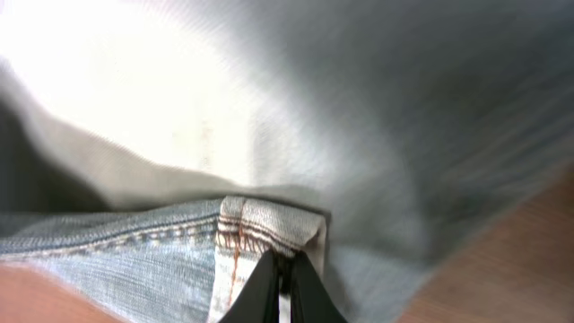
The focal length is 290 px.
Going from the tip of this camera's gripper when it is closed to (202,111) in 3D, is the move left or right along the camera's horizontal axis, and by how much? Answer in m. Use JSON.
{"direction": "left", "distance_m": 0.030}

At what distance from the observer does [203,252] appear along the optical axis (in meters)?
0.128

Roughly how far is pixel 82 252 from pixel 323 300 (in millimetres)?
137

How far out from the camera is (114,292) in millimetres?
157

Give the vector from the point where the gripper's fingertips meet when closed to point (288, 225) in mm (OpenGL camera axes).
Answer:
(1, 9, -18)

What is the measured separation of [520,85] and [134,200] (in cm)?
15.5

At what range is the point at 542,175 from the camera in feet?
0.309

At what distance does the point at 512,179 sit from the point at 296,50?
0.084 meters

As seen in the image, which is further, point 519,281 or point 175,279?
point 175,279

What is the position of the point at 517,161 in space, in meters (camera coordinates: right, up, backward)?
(0.075, 0.000, -0.094)

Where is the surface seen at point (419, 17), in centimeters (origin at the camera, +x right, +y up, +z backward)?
(3.6, 3.9, -7.8)

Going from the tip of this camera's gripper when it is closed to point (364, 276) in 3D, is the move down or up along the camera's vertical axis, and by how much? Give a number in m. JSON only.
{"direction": "down", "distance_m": 0.018}

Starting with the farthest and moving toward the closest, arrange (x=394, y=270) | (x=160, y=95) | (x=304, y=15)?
(x=394, y=270) → (x=160, y=95) → (x=304, y=15)

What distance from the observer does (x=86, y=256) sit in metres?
0.144

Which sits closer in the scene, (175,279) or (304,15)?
(304,15)

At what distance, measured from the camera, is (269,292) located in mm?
67

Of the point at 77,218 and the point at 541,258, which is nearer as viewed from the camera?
the point at 541,258

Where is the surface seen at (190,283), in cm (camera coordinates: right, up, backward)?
(-4.7, -5.9, -14.0)

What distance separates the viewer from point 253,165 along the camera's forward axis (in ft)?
0.373

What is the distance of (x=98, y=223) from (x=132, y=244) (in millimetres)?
21

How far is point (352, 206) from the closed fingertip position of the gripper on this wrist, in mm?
37

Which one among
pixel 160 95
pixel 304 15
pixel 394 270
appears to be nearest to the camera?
pixel 304 15

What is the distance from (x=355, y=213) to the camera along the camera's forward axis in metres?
0.116

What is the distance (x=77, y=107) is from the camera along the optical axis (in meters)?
0.114

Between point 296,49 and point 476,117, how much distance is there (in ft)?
0.197

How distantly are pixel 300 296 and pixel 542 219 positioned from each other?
95 mm

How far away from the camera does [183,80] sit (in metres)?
0.100
